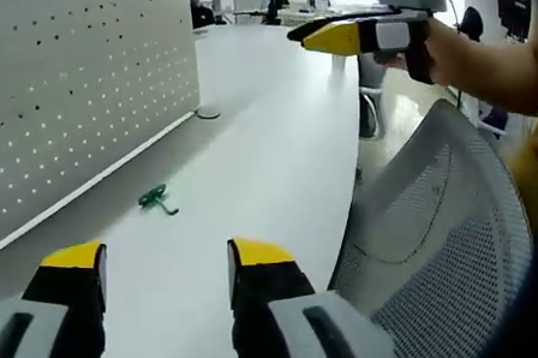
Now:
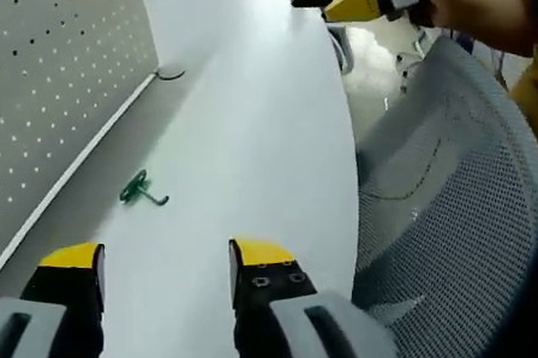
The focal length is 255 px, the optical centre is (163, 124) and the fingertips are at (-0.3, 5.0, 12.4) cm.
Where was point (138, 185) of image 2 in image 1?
[156, 196]
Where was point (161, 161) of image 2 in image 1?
[181, 182]
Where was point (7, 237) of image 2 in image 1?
[22, 220]
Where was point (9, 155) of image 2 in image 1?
[42, 154]
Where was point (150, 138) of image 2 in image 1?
[175, 165]
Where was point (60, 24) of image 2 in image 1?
[121, 53]
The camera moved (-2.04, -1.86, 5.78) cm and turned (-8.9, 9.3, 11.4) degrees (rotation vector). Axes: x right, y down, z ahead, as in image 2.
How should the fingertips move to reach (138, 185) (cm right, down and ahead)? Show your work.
Match in image 1: (156, 196)
Lens distortion: small
Corrected for the turn = (156, 196) rotated by (8.9, -9.3, -11.4) degrees = (125, 160)
Parallax in y = 160 - 185 = -25 px
Pixels from centre = 160 - 124 = 36 px
Depth = (focal length * move down - pixels from centre * move ahead) / parallax = (255 * (-1.86) - 36 * 5.78) / (-25) = (-474.3 - 208.08) / (-25) = -682.38 / (-25) = 27.3 cm
Right of the camera ≈ -2.8 cm
Down from the camera ≈ 6.7 cm
From the fingertips = (right, down, depth) - fingertips = (-2.8, 6.7, 27.3) - (-0.3, 5.0, 12.4) = (-2.5, 1.7, 14.9) cm
Would the fingertips close on that exact spot? no
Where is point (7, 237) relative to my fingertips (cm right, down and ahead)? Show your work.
Match in image 1: (22, 220)
Lens distortion: too large to triangulate
Depth ≈ 24.0 cm
Right of the camera ≈ -18.6 cm
Down from the camera ≈ 13.4 cm
From the fingertips = (right, down, depth) - fingertips = (-18.6, 13.4, 24.0) - (-0.3, 5.0, 12.4) = (-18.3, 8.4, 11.6) cm
Would the fingertips close on that exact spot? no
